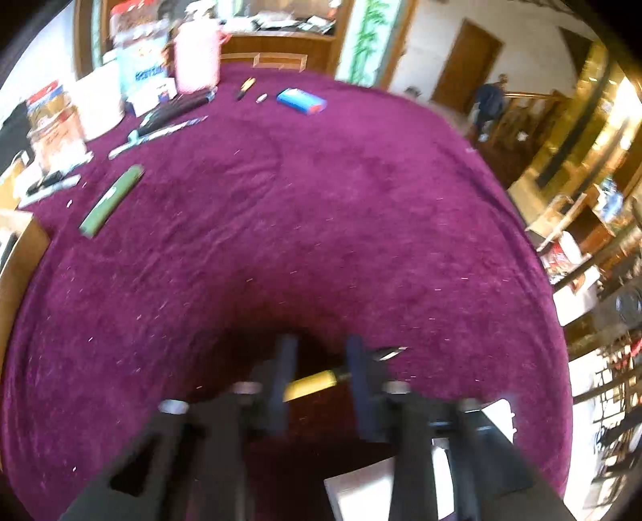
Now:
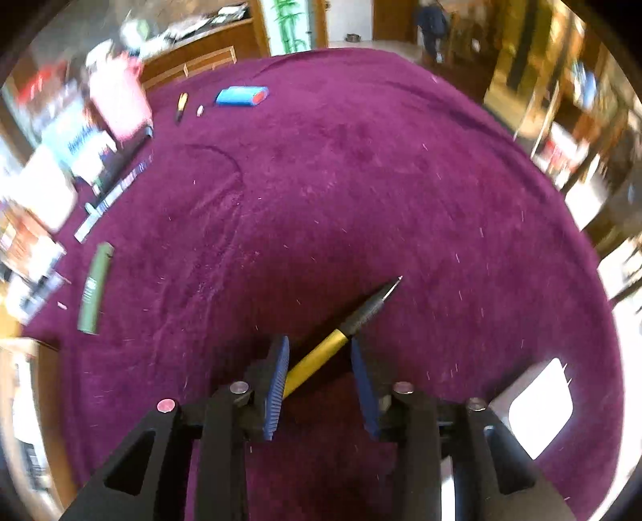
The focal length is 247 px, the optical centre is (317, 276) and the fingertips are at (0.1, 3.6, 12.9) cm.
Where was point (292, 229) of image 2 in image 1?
[307, 218]
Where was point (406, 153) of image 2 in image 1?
[421, 198]
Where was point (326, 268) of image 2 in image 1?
[324, 256]
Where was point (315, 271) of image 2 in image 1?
[315, 255]
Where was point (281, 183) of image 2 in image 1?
[311, 181]
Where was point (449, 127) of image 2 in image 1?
[467, 192]
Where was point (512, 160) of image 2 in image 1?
[512, 236]
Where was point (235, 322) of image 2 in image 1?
[231, 269]
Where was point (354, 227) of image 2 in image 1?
[359, 236]
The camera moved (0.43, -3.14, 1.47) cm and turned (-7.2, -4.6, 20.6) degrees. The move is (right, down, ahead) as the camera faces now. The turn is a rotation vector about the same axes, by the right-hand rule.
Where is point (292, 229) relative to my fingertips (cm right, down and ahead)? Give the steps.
In image 1: (307, 218)
Lens distortion: small
With the camera's turn undone = (307, 218) rotated by (7.2, 4.6, -20.6) degrees = (300, 189)
Disparity in y = 189 - 229 = -40 px
Pixels from centre = 189 - 276 = -87 px
Depth = (focal length * move down - pixels from centre * move ahead) / disparity = (247 * (-3.14) - (-87) * 1.47) / (-40) = (-775.58 - (-127.89)) / (-40) = -647.69 / (-40) = 16.2 cm
Right of the camera = (x - centre x) * depth / focal length = (292 - 317) * 16.2 / 247 = -1.6 cm
Down from the camera = (y - centre y) * depth / focal length = (229 - 276) * 16.2 / 247 = -3.1 cm
From the fingertips = (right, down, depth) - fingertips = (-1.6, -3.1, 16.2) - (0.1, 3.6, 12.9) = (-1.7, -6.7, 3.3) cm
Between the fingers? no
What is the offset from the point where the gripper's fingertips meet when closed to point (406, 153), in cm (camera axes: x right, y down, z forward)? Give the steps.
In image 1: (421, 198)
Lens distortion: too large to triangulate
Depth ~ 18.5 cm
Right of the camera ~ 7.7 cm
Down from the camera ~ -10.6 cm
From the fingertips = (right, down, depth) - fingertips = (7.7, -10.6, 18.5) - (0.1, 3.6, 12.9) = (7.6, -14.2, 5.6) cm
Between the fingers? no
